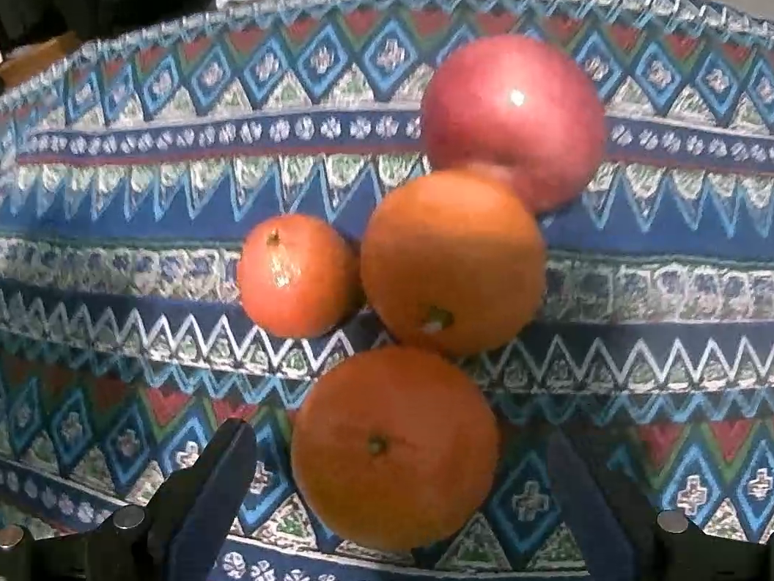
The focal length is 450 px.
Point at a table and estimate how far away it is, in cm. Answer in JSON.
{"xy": [747, 292], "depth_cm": 16.2}
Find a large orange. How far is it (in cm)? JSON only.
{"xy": [453, 262], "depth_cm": 13.3}
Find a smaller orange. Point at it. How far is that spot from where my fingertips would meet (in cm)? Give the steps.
Where the fingertips would meet: pixel (402, 436), depth ≈ 12.9 cm
Smaller orange: pixel (296, 274), depth ≈ 15.3 cm
Forward = object depth - fingertip depth = 15.3 - 12.9 = 2.4 cm
Right of the fingertips ≈ -3.6 cm
Down from the fingertips ≈ -4.9 cm
Total distance = √(forward² + right² + down²) = √(2.4² + (-3.6)² + (-4.9)²) = 6.5 cm
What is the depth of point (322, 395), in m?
0.133
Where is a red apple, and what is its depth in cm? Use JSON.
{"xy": [512, 119], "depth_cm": 13.0}
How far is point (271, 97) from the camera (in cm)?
21.6
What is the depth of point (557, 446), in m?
0.102
